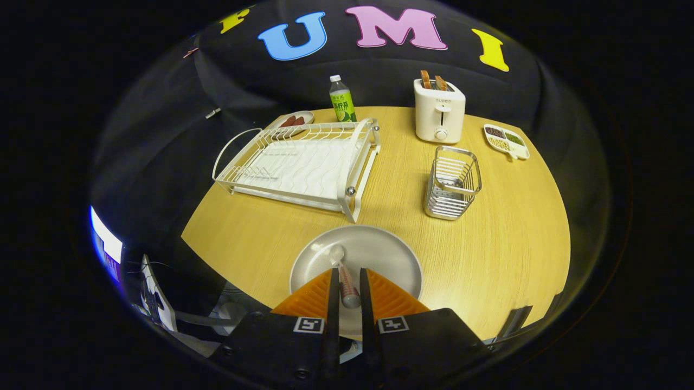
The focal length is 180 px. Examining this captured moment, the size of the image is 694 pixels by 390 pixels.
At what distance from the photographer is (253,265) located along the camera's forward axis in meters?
0.287

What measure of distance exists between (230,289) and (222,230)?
3.522 ft

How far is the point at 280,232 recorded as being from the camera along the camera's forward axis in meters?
0.326

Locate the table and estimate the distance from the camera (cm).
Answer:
[488,244], 22.1 cm

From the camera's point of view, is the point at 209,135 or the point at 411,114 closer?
the point at 411,114

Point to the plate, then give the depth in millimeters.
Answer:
(390, 255), 251 millimeters

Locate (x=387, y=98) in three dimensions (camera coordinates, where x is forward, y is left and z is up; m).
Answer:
(0.624, -0.152, 0.508)

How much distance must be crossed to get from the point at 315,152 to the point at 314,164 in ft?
0.187

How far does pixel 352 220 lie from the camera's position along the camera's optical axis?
0.297 meters

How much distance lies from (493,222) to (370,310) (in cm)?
29.2

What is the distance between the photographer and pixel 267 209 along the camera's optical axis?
1.219 ft

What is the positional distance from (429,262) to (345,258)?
0.424ft

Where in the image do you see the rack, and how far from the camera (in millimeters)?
[304, 162], 440 millimeters

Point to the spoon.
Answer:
[344, 276]

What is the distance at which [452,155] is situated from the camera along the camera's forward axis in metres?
0.370

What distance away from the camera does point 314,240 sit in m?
0.265

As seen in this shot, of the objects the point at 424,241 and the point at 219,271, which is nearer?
the point at 424,241

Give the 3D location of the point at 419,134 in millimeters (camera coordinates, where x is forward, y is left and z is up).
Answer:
(406, -177, 203)

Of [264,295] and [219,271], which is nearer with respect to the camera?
[264,295]

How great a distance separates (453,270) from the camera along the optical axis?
0.702 feet

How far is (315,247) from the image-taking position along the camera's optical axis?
26.8cm
